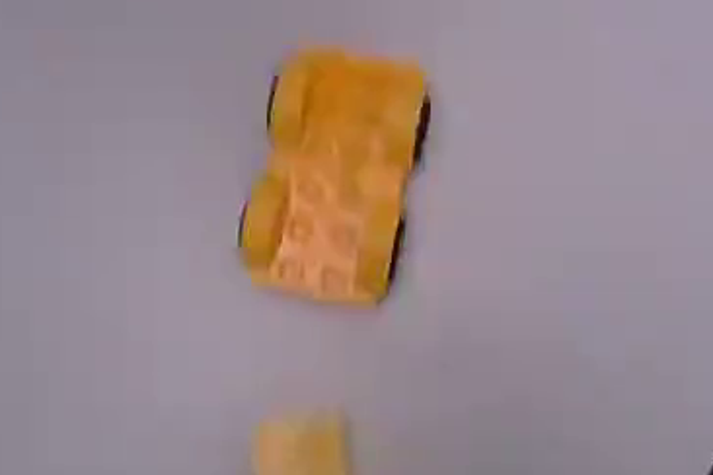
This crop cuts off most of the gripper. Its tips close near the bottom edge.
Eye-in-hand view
Looking at this frame, how far are the fingertips from the pale yellow block at (302, 468)?
Answer: 7.3 inches.
